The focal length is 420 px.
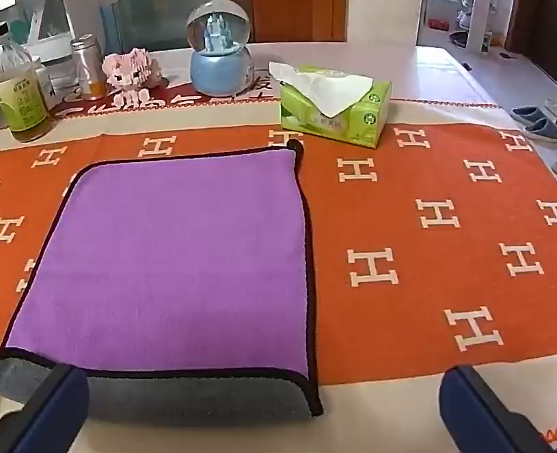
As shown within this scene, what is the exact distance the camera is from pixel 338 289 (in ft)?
1.263

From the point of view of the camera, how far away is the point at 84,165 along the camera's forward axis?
52.8 centimetres

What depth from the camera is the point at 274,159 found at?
0.507 m

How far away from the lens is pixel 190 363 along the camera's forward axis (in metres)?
0.329

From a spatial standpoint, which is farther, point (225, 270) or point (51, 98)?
point (51, 98)

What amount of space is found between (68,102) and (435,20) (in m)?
3.185

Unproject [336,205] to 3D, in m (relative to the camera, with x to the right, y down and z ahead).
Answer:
(0.065, -0.023, 0.464)

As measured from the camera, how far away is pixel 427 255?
0.411m

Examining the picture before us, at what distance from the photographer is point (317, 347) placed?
0.343 metres

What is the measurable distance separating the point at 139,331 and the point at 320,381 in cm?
16.4

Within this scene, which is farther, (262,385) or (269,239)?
(269,239)

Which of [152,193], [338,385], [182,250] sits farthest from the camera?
[152,193]

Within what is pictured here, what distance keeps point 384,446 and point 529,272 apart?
0.819ft

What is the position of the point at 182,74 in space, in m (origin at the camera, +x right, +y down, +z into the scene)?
(-0.174, -0.278, 0.717)

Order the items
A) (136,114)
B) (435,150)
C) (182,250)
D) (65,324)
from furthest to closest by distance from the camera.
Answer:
(136,114) → (435,150) → (182,250) → (65,324)

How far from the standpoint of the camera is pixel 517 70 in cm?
254.3

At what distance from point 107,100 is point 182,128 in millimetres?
196

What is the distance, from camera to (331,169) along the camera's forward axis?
509 millimetres

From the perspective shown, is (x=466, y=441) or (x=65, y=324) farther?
(x=65, y=324)

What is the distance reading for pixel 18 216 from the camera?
0.465m

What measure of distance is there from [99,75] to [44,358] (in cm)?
52.1

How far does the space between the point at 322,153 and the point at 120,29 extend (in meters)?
0.621

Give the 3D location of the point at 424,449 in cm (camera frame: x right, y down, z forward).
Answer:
(11.5, 17.0, 27.6)
